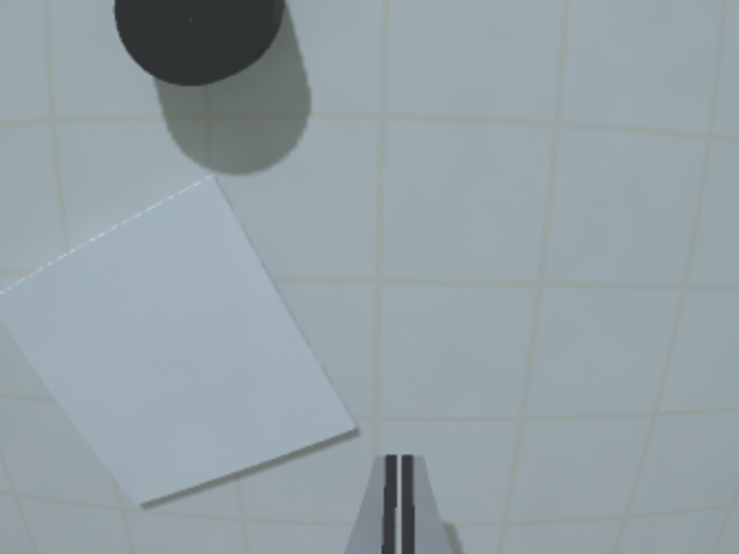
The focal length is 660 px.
Distance between the cap located at 197,3 and the point at 217,427 please Answer: about 101 mm
The cap located at 197,3 is how far from the camera? Answer: about 113 mm
How far off is the point at 91,71 from whoever took this picture? Answer: about 131 mm
depth from camera for the point at 155,427 Answer: about 162 mm
Depth order question: does the point at 347,76 come after the point at 217,427 going away from the camera? Return a boolean. Answer: false
Estimate depth: the point at 437,9. Answer: about 125 mm
What is the distance between the point at 362,45 and the point at 347,76, measured point to point? Answer: about 7 mm
What is the distance between the point at 155,427 and the point at 29,54, measured point to point? Answer: about 96 mm
